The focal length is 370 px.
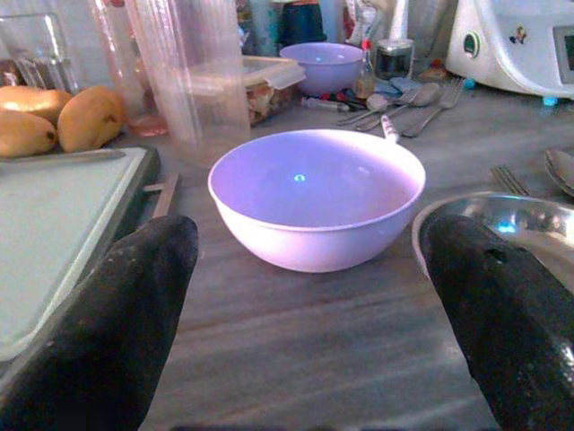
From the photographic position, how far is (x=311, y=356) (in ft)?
0.609

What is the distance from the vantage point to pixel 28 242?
25.8 cm

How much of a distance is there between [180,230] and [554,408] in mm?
81

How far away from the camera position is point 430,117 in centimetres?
46.1

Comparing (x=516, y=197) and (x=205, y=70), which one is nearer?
(x=516, y=197)

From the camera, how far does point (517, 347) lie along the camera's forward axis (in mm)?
63

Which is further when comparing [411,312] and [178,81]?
[178,81]

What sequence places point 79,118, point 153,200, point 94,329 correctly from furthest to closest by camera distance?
point 79,118 → point 153,200 → point 94,329

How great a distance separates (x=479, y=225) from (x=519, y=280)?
0.023 m

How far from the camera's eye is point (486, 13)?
480 millimetres

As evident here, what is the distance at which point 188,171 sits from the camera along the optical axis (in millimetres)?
376

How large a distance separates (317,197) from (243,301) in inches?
4.07

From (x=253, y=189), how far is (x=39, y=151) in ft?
0.933

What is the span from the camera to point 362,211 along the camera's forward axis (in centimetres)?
26.1

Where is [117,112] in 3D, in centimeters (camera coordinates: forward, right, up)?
(45.8, -21.4, 12.9)

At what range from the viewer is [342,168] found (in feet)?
0.928

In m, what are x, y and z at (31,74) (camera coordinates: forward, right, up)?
(0.511, -0.360, 0.199)
